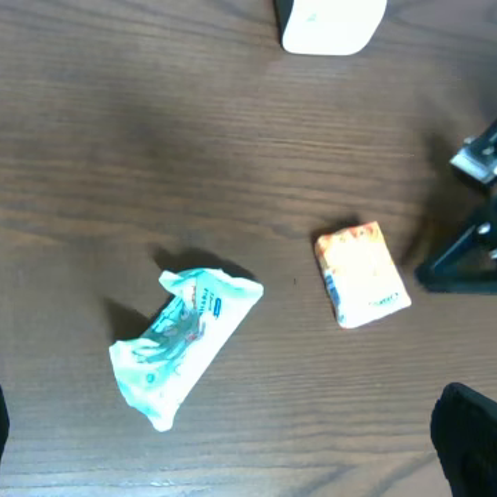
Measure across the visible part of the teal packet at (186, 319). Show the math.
True span ≈ 10.8 cm
Edge pixels: (129, 403), (221, 270)
Span in pixels = sqrt((221 - 129)^2 + (403 - 270)^2) = 162 px
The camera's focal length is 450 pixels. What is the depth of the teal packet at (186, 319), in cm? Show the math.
Distance = focal length * true span / span in pixels = 450 * 10.8 / 162 = 30.0 cm
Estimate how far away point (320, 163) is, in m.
0.406
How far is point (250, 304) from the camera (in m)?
0.330
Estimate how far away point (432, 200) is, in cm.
42.2
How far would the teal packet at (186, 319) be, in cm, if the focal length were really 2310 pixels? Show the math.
Distance = focal length * true span / span in pixels = 2310 * 10.8 / 162 = 154.0 cm
